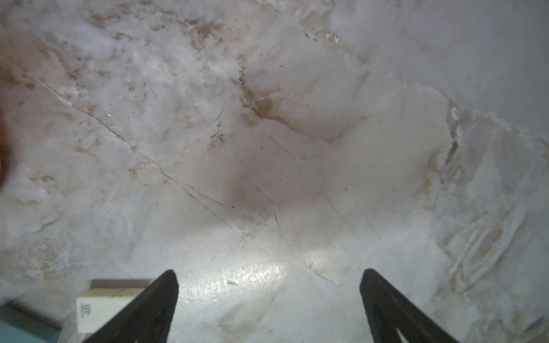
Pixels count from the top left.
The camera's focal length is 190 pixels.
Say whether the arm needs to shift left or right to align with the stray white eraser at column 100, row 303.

Left

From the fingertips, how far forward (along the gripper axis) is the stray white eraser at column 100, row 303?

14 mm

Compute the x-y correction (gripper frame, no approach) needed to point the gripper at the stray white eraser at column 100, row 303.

Left: 114 mm; down: 43 mm

